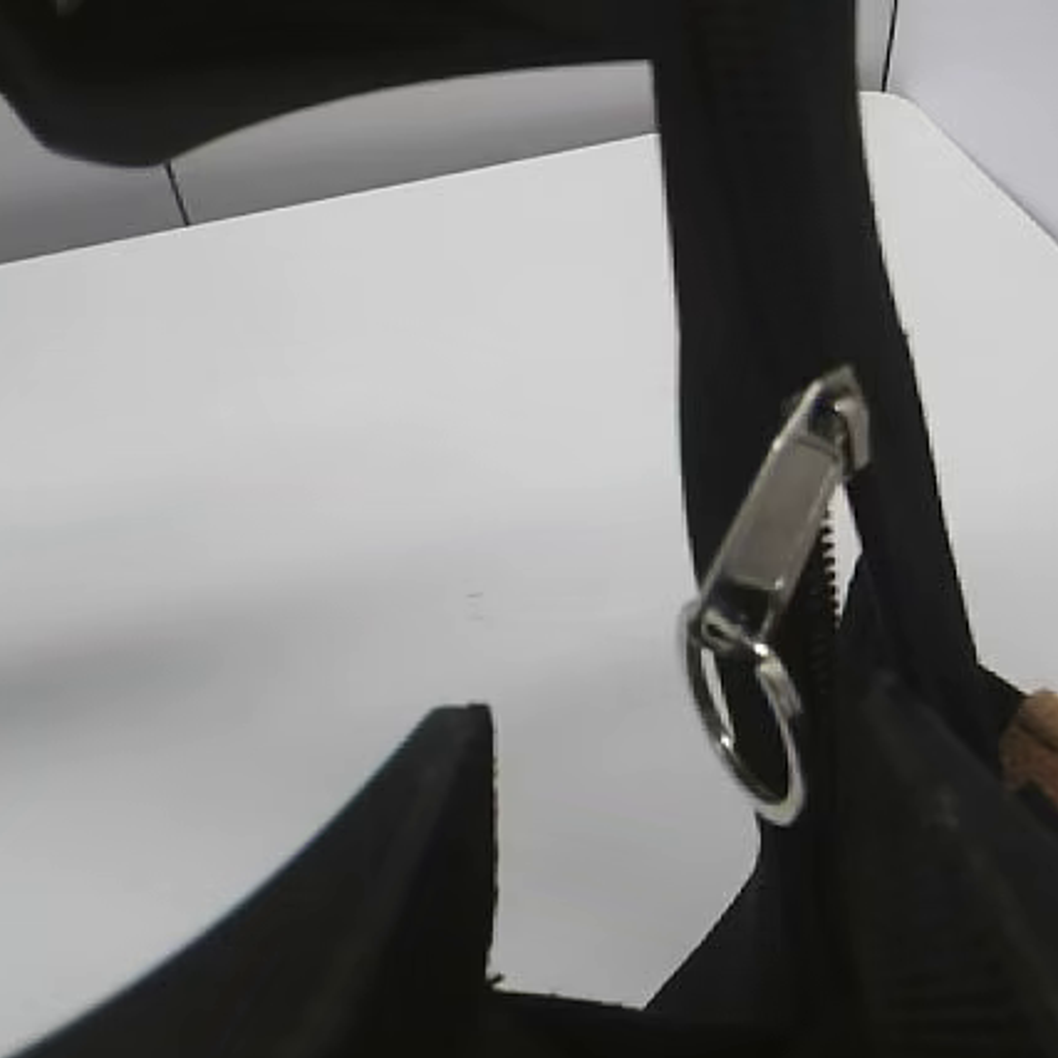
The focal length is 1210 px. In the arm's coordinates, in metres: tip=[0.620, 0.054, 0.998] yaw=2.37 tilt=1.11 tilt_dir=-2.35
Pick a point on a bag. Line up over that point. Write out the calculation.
Bag: pixel (982, 972)
Spot straight below the gripper: (662, 994)
Gap right in the image ≈ 0.019 m
Gap up in the image ≈ -0.029 m
Image right, in the arm's axes = (cos(yaw), sin(yaw)) = (cos(2.37), sin(2.37)) = (-0.717, 0.697)
Image up, in the arm's axes = (-sin(yaw), cos(yaw)) = (-0.697, -0.717)
Move = gap right × image right + gap up × image up = 0.019 × (-0.717, 0.697) + (-0.029) × (-0.697, -0.717) = (0.007, 0.034) m
Goal = tip + move = (0.620, 0.054) + (0.007, 0.034) = (0.627, 0.088) m
Length of the move = √(0.007² + 0.034²) = 0.035 m
Already lined up (within 0.02 m)? 0.035 ≥ 0.02, so no
